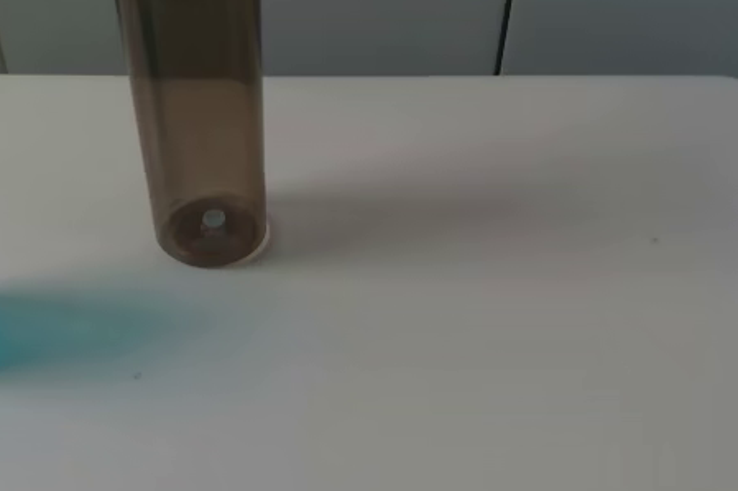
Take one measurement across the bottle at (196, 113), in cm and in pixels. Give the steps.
Physical size ~ 6.1 cm
Opposite edges: (135, 116), (262, 111)
Apparent size = sqrt((262 - 135)**2 + (116 - 111)**2) = 127 px
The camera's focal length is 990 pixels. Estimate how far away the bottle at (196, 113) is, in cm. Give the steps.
Distance from the camera = focal length * physical size / apparent size = 990 * 6.1 / 127 = 47.6 cm
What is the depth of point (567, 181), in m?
0.580
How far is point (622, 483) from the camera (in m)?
0.437
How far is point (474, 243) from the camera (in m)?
0.545
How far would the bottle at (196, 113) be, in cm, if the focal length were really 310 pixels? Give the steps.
Distance from the camera = focal length * physical size / apparent size = 310 * 6.1 / 127 = 14.9 cm
